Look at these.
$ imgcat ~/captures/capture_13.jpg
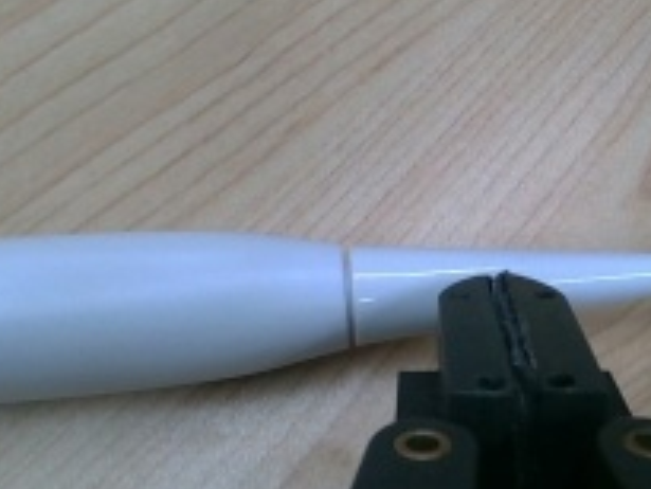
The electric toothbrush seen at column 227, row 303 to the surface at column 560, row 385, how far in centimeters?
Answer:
5.3
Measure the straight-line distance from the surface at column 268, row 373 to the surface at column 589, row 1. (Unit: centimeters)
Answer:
10.3
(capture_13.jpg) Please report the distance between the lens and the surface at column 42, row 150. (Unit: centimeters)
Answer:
13.5
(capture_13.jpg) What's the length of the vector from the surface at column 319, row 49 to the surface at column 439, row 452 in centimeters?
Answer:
9.6
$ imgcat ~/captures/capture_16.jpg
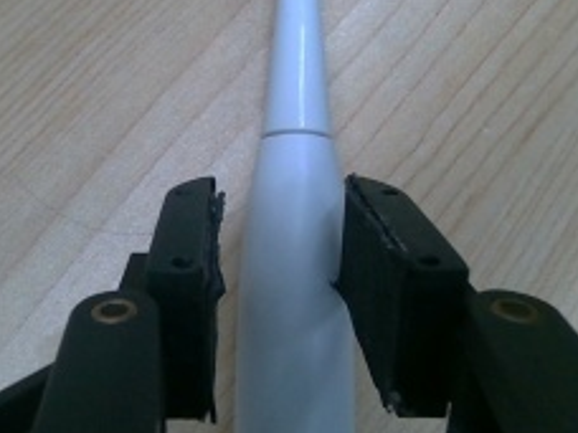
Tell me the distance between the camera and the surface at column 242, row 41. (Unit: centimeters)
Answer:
13.7
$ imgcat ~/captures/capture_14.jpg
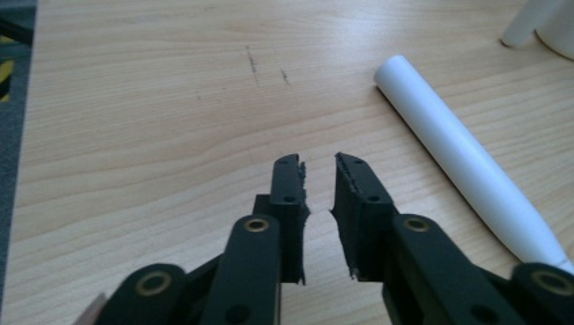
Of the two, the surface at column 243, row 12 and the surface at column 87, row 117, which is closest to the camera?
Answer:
surface at column 87, row 117
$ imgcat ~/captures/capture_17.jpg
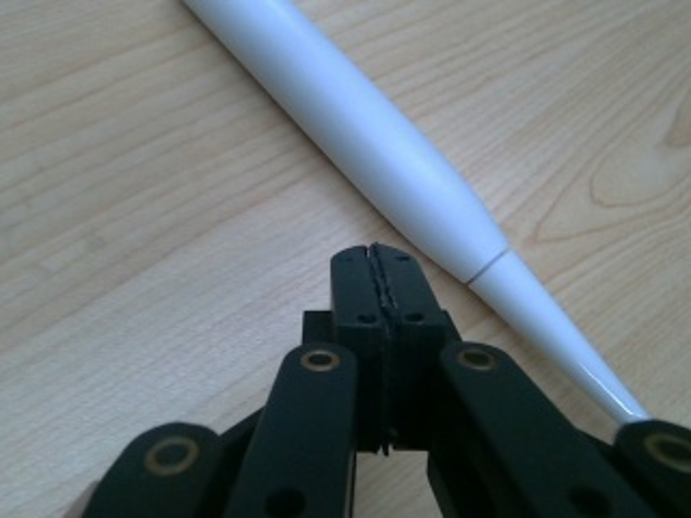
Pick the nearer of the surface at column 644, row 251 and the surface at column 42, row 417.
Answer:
surface at column 42, row 417
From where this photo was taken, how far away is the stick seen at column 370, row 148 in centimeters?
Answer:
13.8
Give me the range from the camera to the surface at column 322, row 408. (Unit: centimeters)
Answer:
6.2
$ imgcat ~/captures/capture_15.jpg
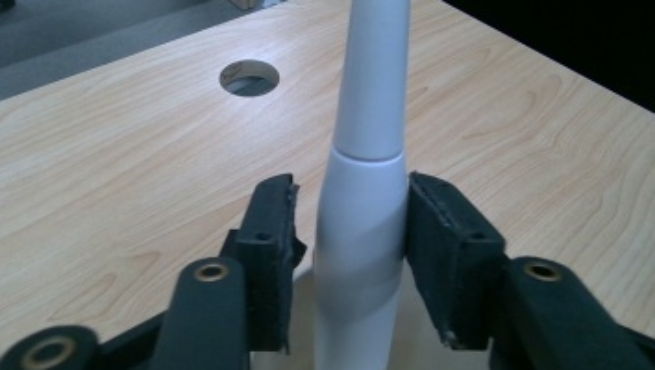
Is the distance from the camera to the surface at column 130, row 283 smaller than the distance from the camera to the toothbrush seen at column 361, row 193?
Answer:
no
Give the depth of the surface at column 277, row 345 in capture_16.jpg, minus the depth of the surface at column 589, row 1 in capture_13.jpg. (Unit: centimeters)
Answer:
-4.7
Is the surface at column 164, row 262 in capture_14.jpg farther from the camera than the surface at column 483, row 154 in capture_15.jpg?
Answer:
no
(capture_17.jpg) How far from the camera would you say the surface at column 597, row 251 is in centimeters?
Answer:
15.4
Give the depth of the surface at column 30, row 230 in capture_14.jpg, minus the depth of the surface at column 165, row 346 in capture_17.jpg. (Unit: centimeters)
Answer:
2.4
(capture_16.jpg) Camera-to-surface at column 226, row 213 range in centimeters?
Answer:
13.3
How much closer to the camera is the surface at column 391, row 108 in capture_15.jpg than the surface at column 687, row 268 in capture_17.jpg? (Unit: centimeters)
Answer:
7.4
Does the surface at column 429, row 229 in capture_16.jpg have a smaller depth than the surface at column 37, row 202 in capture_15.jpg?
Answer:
yes
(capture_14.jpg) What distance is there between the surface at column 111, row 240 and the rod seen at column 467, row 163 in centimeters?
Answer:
19.8
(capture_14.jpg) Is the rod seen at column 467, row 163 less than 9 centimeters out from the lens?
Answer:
no
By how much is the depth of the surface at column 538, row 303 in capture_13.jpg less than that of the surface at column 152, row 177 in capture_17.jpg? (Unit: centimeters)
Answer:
5.2
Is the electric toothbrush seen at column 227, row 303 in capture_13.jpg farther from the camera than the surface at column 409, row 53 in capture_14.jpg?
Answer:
no
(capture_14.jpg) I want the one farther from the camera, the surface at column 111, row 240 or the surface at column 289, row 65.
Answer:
surface at column 289, row 65
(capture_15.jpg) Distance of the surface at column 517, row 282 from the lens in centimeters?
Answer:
6.7
